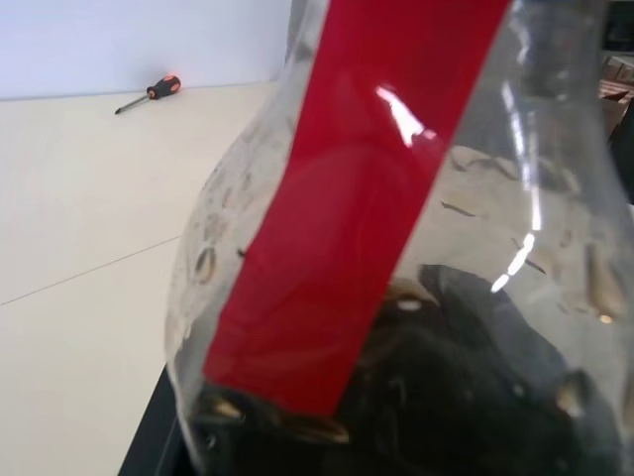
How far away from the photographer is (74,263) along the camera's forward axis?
0.964 ft

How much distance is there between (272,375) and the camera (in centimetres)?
7.7

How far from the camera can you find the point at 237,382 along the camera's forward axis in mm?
76

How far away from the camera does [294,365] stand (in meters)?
0.080

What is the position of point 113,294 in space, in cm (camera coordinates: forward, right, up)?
(27.4, -14.4, -3.9)

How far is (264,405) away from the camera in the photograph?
7.1 centimetres

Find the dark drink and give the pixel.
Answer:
(447, 396)

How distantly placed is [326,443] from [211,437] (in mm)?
21

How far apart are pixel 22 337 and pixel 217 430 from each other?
0.752 ft

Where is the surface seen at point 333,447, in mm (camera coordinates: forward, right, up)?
(67, 3, -36)

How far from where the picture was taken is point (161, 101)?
655 millimetres

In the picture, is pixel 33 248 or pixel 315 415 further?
pixel 33 248

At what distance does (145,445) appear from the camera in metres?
0.070

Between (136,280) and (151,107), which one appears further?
(151,107)

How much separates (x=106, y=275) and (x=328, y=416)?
0.894 feet

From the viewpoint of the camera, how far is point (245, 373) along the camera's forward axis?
79 millimetres

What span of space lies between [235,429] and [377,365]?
3.1 cm

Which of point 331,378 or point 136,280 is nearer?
point 331,378
